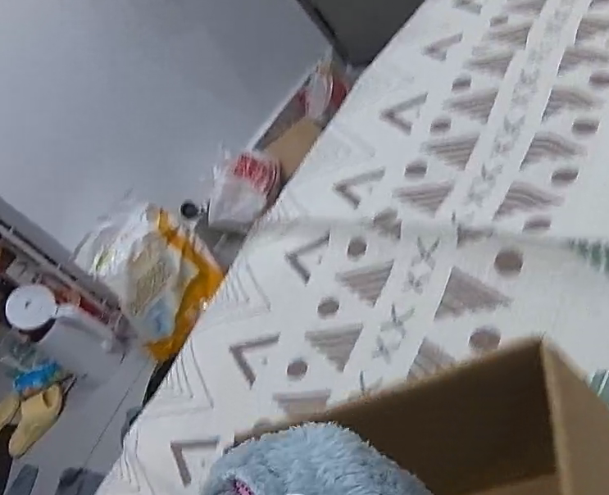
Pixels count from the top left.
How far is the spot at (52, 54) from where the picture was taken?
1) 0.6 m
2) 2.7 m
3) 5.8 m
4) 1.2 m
4)
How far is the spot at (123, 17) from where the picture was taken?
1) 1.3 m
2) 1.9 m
1)
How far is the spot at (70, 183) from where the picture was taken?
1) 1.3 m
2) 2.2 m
1)
